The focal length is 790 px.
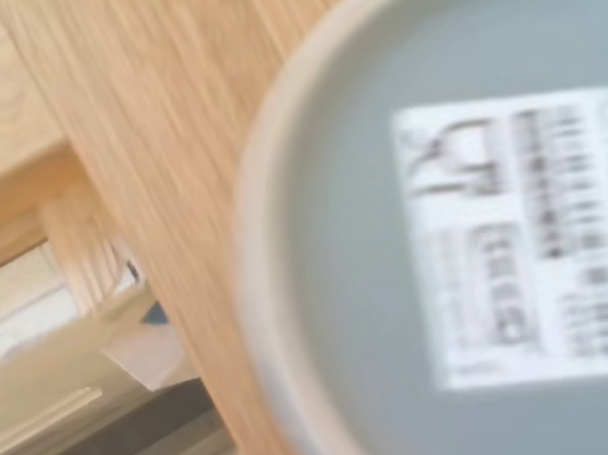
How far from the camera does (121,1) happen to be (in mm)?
184

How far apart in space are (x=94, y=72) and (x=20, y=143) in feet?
0.07

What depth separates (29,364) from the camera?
0.733ft

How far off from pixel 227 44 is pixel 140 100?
2.4 centimetres

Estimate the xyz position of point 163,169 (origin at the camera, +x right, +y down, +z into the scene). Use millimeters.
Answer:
(-31, -13, 179)

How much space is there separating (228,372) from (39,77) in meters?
0.08

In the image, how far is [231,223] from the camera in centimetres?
17.8

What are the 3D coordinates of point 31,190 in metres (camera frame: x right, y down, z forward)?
(-0.065, -0.009, 0.192)

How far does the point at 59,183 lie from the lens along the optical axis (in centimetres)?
19.7

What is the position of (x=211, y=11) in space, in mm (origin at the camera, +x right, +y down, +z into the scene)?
(-21, -50, 184)

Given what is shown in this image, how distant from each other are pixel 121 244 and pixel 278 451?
0.225 ft

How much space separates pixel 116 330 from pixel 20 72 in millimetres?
75

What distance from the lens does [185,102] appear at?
0.595ft

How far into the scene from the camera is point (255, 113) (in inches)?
7.14

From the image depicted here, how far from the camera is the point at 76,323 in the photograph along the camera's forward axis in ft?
0.68

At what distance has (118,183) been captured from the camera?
0.18 m

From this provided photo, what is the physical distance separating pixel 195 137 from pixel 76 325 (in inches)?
2.50

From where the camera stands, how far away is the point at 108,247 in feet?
0.68
